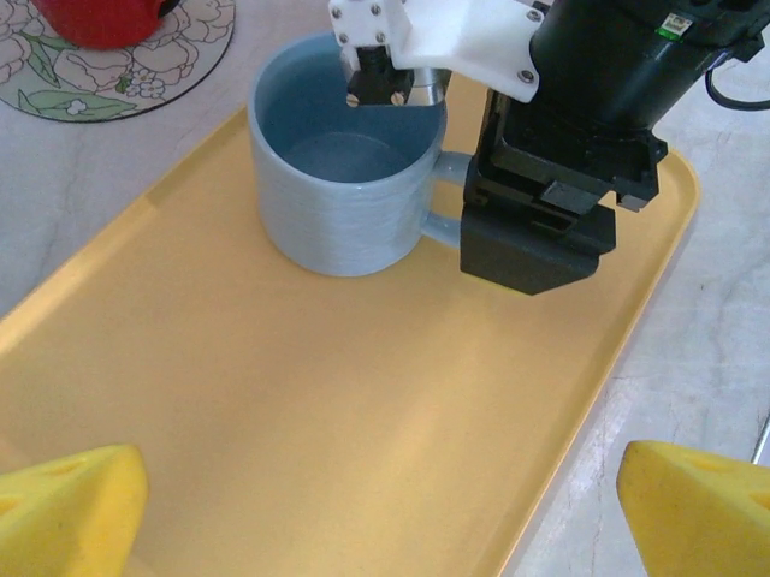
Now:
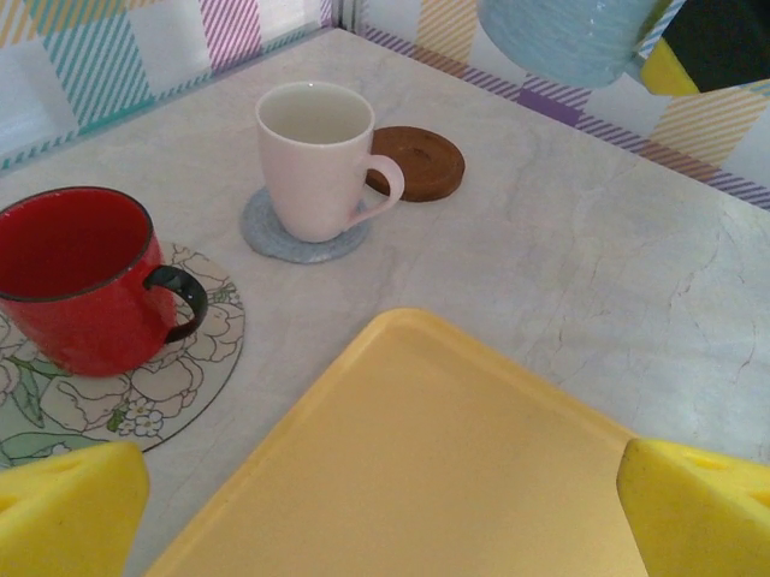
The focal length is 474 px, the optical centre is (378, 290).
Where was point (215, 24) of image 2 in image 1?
out of view
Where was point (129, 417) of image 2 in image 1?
[134, 83]
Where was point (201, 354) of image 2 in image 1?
[195, 36]
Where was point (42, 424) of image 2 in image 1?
[59, 85]
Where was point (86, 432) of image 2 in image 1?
[98, 92]
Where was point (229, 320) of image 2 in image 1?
[220, 8]
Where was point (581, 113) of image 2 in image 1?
out of view
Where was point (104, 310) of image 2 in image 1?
out of view
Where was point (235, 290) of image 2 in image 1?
out of view
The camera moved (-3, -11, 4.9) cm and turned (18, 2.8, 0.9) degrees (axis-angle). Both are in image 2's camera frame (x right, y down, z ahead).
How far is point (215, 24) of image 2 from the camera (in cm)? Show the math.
In image 1: out of view, so can't triangulate
Depth ≈ 55.2 cm
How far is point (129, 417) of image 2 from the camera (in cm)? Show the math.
In image 1: (134, 83)
Lens distortion: small
Corrected for the turn = (134, 83) rotated by (-18, -2.8, -0.9) degrees = (123, 244)
Parallax in y = 244 − 417 = -173 px
Pixels from centre = 244 − 290 = -46 px
Depth = (focal length × move down − pixels from centre × move ahead) / parallax = (474 × (-11) − (-46) × 4.9) / (-173) = (-5214 − (-225.4)) / (-173) = -4988.6 / (-173) = 28.8 cm
